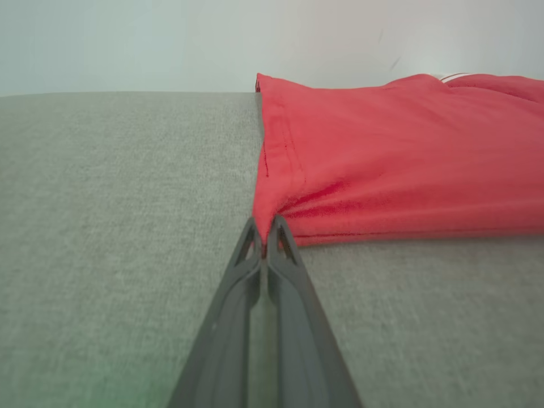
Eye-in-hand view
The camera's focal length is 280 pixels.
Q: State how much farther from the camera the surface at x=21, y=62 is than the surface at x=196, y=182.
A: approx. 23.1 centimetres
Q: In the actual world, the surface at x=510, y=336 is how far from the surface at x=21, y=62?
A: approx. 58.0 centimetres
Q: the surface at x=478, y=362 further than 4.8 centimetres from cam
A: yep
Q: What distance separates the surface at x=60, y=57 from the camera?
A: approx. 37.4 centimetres
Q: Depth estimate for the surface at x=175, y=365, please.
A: approx. 7.9 centimetres
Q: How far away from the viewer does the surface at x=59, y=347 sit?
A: approx. 8.0 centimetres
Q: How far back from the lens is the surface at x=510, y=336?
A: approx. 9.1 centimetres
